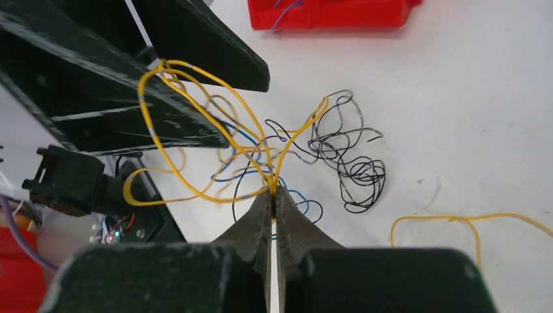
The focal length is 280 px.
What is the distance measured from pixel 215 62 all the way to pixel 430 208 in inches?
8.40

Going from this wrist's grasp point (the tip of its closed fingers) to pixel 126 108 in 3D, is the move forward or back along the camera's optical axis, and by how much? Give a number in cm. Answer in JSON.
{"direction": "back", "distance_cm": 2.8}

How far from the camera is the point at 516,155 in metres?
0.23

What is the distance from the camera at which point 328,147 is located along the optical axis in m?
0.32

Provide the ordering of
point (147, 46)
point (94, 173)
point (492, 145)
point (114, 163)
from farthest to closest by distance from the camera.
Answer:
point (114, 163) → point (94, 173) → point (492, 145) → point (147, 46)

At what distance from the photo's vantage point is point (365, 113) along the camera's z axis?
1.036 ft

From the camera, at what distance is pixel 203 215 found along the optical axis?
383mm

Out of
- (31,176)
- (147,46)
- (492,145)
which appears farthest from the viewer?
(31,176)

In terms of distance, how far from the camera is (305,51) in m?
0.41

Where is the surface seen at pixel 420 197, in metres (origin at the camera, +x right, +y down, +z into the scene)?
(0.129, 0.035, 0.251)

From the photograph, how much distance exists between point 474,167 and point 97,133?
27.8 cm

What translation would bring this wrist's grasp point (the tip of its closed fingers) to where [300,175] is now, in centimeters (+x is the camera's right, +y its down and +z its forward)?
(2.8, 0.1, 17.8)

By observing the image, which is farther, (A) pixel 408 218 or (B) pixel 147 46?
(A) pixel 408 218

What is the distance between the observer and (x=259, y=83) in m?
0.15

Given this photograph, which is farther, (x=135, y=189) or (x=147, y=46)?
(x=135, y=189)

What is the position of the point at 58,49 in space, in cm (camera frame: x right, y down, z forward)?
(-7.8, -3.9, 9.9)

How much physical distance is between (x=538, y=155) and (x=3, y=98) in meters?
0.83

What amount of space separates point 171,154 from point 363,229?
34.6 cm

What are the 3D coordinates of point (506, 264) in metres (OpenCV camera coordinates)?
(0.168, 0.077, 0.204)

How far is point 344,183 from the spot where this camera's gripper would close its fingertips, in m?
0.16

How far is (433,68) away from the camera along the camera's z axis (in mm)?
296

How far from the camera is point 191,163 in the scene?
44.3cm

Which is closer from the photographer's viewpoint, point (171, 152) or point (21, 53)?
point (21, 53)

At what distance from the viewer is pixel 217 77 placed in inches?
6.35

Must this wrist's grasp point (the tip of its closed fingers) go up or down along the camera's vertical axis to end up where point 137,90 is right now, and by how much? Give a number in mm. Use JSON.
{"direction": "up", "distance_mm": 45}

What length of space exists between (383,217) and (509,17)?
23.5cm

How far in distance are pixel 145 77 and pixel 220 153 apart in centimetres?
30.8
